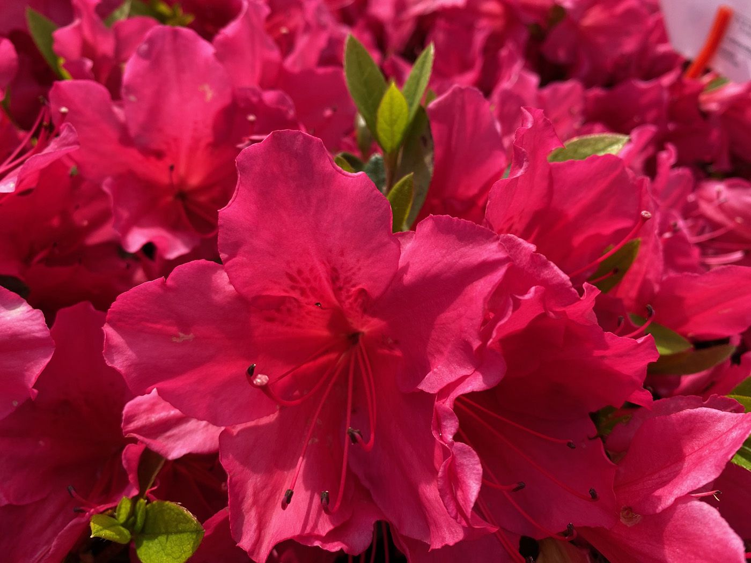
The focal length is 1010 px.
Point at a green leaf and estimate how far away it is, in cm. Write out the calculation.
Location: (417, 161)
Opposite edges: (411, 226), (420, 107)
Size in the image = √((420 − 411)² + (226 − 107)²) = 119 px
Real size ≈ 2.5 cm
Distance from the camera = focal length × real size ÷ size in the image = 1010 × 2.5 ÷ 119 = 21.2 cm
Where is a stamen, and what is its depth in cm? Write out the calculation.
Location: (345, 443)
Opposite edges: (335, 512), (353, 357)
Size in the image = √((353 − 335)² + (512 − 357)²) = 156 px
Real size ≈ 2.7 cm
Distance from the camera = focal length × real size ÷ size in the image = 1010 × 2.7 ÷ 156 = 17.5 cm
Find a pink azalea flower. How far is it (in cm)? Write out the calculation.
Location: (159, 141)
Opposite edges: (155, 28), (168, 258)
Size in the image = √((168 − 155)² + (258 − 28)²) = 230 px
Real size ≈ 4.8 cm
Distance from the camera = focal length × real size ÷ size in the image = 1010 × 4.8 ÷ 230 = 21.1 cm
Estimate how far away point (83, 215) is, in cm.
22.3
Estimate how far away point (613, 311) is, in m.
0.199
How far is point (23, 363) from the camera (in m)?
0.176
